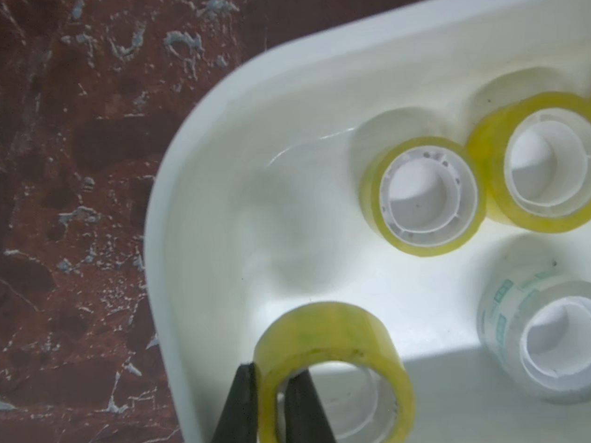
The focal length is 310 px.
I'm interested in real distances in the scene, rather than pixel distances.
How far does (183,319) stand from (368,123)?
98 millimetres

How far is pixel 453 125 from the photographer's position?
0.437 ft

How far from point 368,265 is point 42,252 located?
0.15 meters

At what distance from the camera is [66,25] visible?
126 mm

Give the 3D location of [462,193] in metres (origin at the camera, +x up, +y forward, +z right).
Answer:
(0.011, 0.127, 0.064)

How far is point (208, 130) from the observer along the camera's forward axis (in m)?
0.07

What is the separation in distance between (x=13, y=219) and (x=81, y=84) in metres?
0.07

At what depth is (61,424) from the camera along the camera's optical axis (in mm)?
159

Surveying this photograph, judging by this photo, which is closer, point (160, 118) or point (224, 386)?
point (224, 386)

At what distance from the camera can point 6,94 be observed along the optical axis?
5.14 inches

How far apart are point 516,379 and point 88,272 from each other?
7.52 inches

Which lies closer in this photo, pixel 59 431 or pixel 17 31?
pixel 17 31

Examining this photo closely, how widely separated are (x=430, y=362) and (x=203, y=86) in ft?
0.51

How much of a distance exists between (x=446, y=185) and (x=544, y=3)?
7.0cm

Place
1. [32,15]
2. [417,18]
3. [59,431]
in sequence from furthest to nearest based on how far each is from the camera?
[59,431]
[32,15]
[417,18]

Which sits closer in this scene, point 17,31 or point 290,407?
point 290,407

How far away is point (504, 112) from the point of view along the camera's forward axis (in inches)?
4.74

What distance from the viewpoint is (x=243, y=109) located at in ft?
0.24

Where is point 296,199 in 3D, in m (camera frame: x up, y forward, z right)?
(0.009, 0.137, 0.000)

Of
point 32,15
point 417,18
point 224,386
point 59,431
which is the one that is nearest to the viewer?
point 417,18

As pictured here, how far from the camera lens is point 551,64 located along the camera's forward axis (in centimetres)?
12.7

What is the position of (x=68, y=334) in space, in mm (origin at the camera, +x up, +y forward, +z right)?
(-52, 150, -112)

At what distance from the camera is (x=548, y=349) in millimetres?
151
